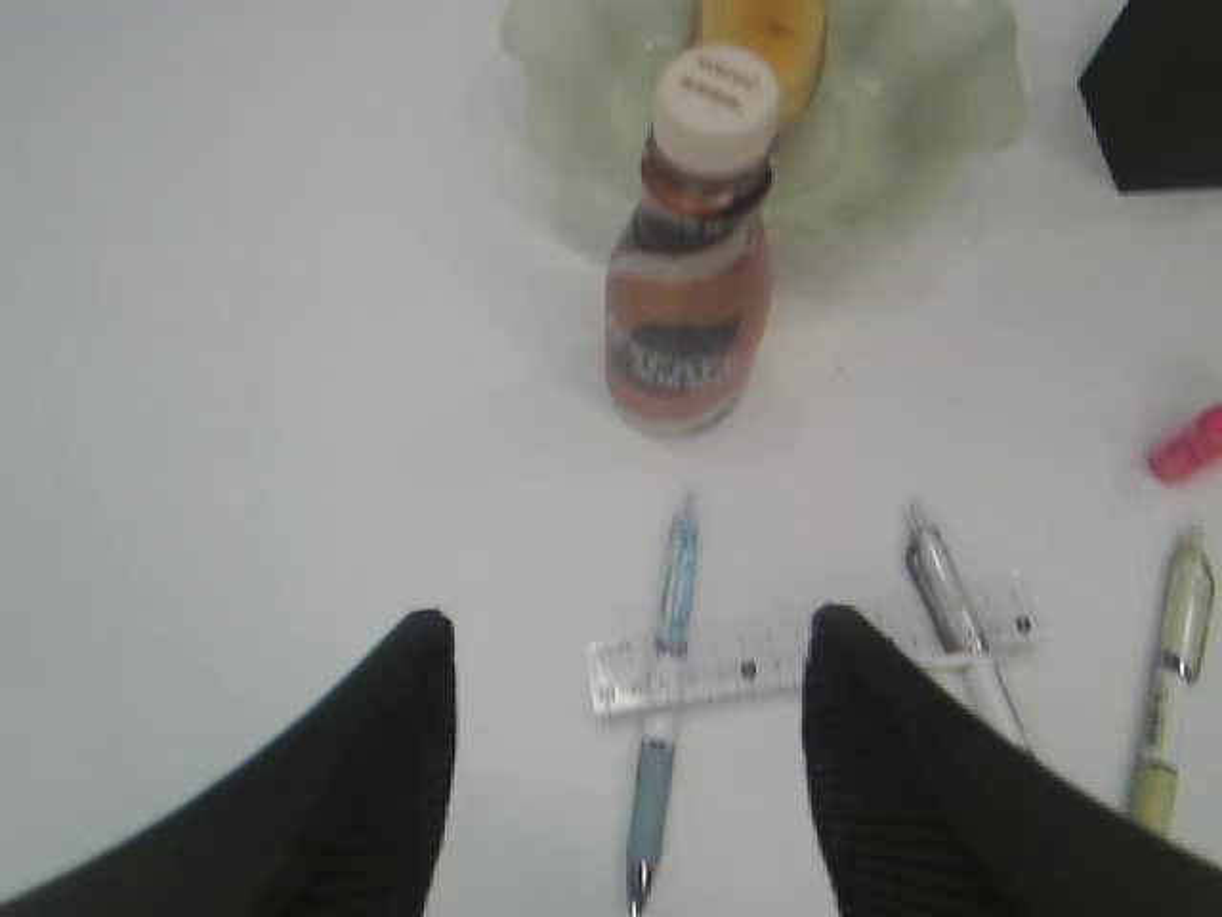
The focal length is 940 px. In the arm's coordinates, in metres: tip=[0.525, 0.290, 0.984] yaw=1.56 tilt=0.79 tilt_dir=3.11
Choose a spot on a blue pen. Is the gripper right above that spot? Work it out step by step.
Blue pen: pixel (659, 736)
Where the gripper would land: (602, 788)
Gap right in the picture ≈ 0.020 m
Gap up in the picture ≈ 0.016 m
Picture right, in the arm's axes = (cos(yaw), sin(yaw)) = (cos(1.56), sin(1.56)) = (0.011, 1.000)
Picture up, in the arm's axes = (-sin(yaw), cos(yaw)) = (-1.000, 0.011)
Move = gap right × picture right + gap up × picture up = 0.020 × (0.011, 1.000) + 0.016 × (-1.000, 0.011) = (-0.016, 0.020) m
Goal = tip + move = (0.525, 0.290) + (-0.016, 0.020) = (0.509, 0.310) m
Length of the move = √((-0.016)² + 0.020²) = 0.026 m
Lined up (within 0.02 m)? 0.026 ≥ 0.02, so no
